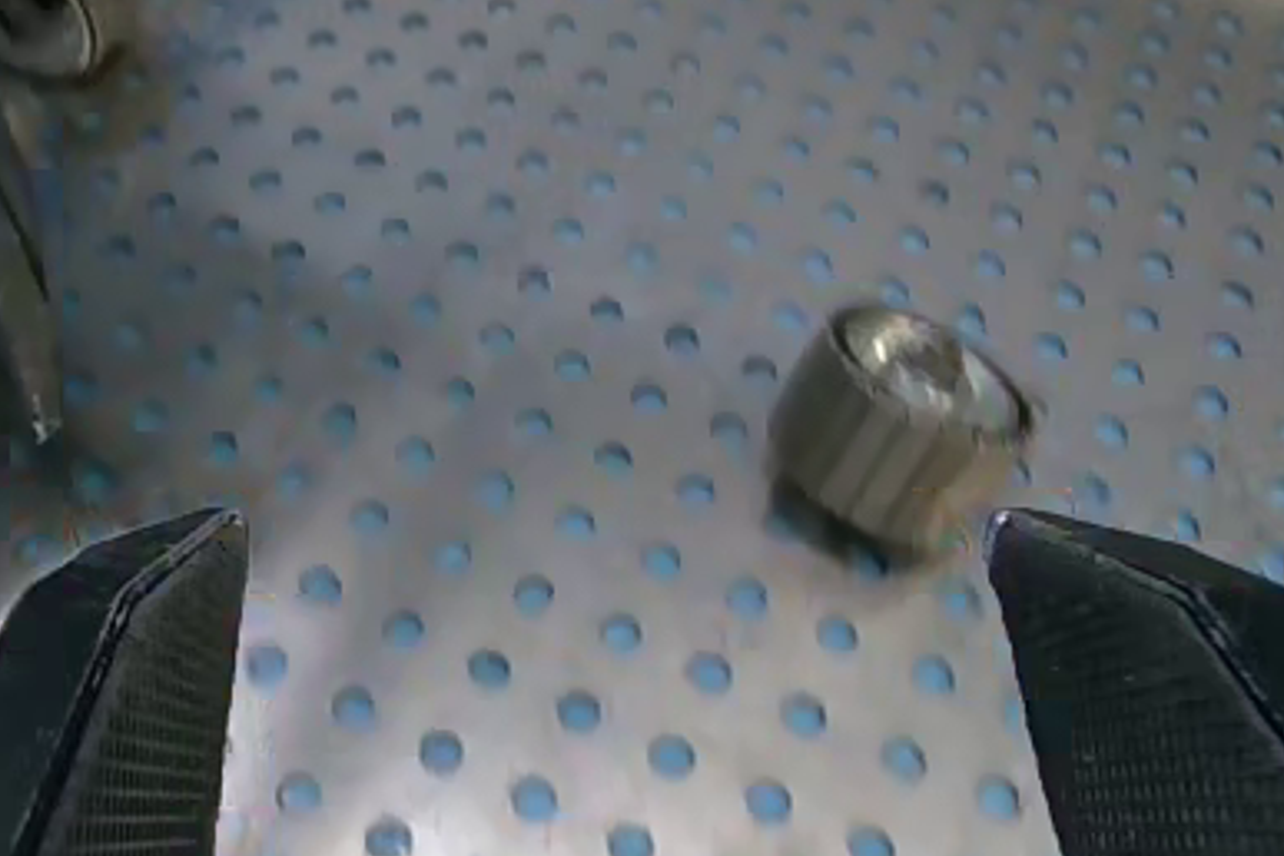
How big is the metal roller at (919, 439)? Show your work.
Actual size ~ 4.0 cm
Endpoints: (795, 365), (997, 486)
Size in the image = sqrt((997 - 795)**2 + (486 - 365)**2) = 235 px
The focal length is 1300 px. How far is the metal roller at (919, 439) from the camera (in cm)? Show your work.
Depth = focal length * actual size / size in the image = 1300 * 4.0 / 235 = 22.1 cm
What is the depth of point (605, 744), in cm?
20.3
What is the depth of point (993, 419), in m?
0.218
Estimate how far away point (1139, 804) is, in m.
0.080
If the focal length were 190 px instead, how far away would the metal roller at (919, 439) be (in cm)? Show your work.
Depth = focal length * actual size / size in the image = 190 * 4.0 / 235 = 3.2 cm
